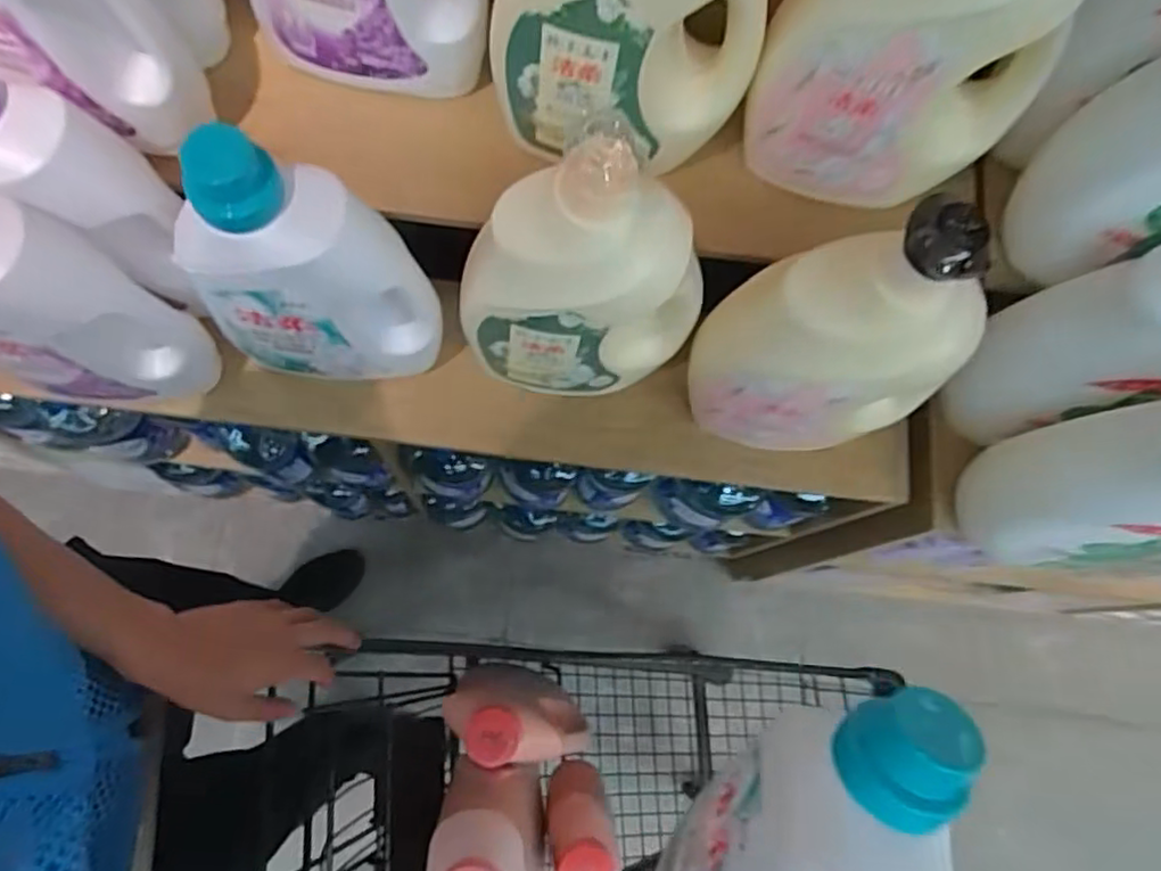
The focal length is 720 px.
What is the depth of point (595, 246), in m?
0.59
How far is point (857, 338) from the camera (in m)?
0.58
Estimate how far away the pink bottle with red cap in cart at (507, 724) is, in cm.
88.3
